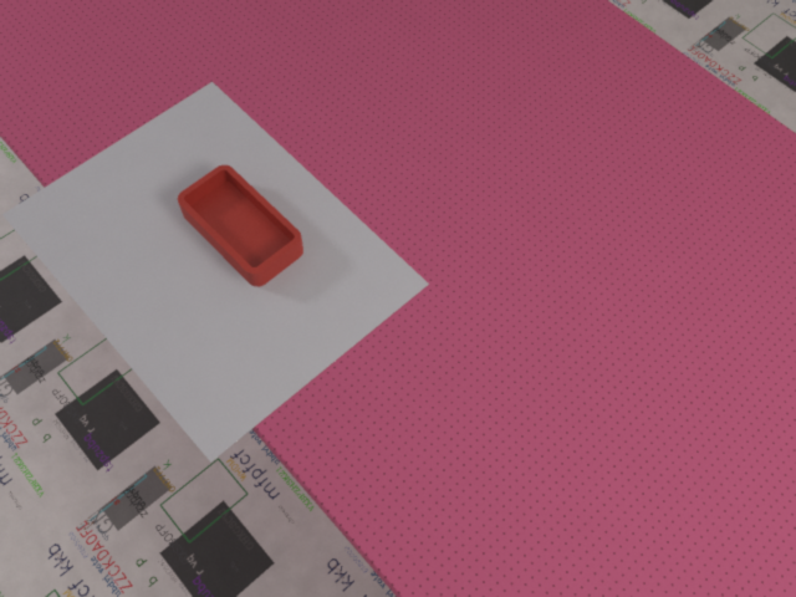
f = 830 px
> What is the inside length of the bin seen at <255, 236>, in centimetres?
15.5 cm
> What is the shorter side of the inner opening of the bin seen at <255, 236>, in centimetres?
7.3 cm
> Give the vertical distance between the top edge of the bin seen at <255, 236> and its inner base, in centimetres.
2.7 cm
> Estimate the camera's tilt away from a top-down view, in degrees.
28°
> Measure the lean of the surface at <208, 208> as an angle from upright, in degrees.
90°
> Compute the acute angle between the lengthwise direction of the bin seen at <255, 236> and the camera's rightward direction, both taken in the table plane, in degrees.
46°
